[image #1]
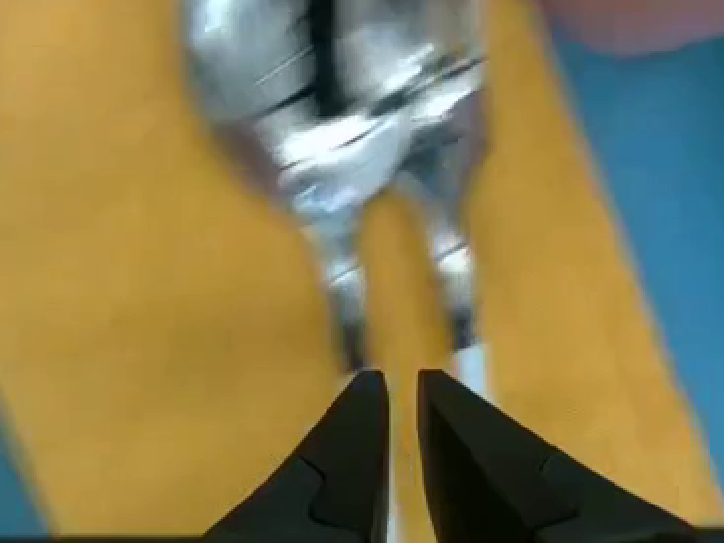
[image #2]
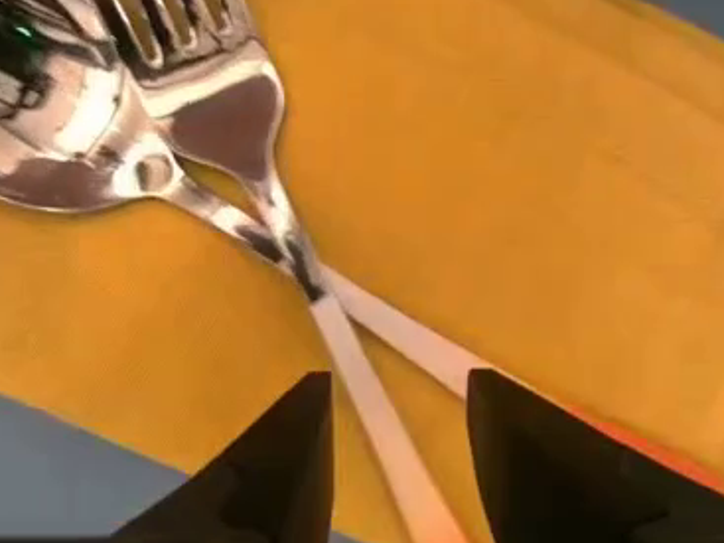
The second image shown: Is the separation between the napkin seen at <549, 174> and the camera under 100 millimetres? No
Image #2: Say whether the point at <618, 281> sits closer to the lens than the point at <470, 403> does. No
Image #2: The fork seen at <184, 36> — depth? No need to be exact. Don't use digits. One hundred twenty-one millimetres
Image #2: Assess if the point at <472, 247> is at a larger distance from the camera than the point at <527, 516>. Yes
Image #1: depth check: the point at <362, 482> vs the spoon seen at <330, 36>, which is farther The spoon seen at <330, 36>
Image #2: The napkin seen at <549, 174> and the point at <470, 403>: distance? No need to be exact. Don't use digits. Fifty-three millimetres
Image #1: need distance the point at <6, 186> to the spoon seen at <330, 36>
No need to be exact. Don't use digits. Sixty-six millimetres
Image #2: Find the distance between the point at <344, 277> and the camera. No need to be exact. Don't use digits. One hundred twenty-nine millimetres
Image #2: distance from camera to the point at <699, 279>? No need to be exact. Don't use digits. One hundred thirty-five millimetres
